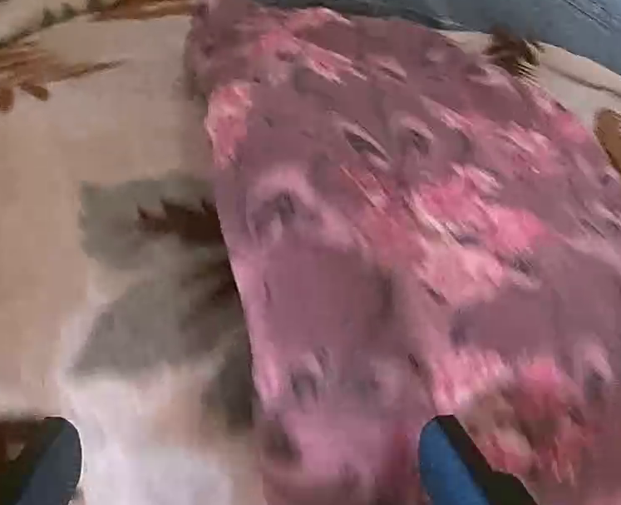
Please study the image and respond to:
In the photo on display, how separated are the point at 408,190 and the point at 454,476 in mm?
98

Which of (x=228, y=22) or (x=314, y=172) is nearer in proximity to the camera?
(x=314, y=172)

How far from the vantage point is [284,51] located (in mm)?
197

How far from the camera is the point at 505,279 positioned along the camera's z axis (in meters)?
0.153

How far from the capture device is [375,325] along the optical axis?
13.0 cm

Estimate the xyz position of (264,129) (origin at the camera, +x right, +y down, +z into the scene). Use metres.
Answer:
(-0.014, -0.040, 0.165)

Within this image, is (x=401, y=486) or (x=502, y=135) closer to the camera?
(x=401, y=486)

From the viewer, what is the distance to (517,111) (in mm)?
231

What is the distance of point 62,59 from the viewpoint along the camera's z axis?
259 millimetres

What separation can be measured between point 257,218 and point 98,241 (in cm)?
6.3

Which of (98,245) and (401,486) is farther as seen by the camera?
(98,245)

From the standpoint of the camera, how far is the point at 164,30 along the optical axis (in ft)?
0.966

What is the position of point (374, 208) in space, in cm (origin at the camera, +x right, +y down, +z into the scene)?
(1.9, -1.3, 15.4)

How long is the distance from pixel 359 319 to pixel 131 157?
0.415 ft

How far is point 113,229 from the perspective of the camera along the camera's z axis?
174 millimetres

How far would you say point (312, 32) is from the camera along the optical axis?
0.219m

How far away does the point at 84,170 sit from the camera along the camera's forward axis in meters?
0.193

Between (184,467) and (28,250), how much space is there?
0.096 metres

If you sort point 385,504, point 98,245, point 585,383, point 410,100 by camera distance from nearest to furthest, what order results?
1. point 385,504
2. point 585,383
3. point 98,245
4. point 410,100

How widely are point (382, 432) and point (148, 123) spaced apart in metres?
0.173

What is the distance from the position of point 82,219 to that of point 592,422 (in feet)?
0.606

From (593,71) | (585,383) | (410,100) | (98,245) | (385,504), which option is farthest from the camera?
(593,71)

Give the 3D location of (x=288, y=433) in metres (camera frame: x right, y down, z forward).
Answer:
(-0.005, 0.042, 0.115)
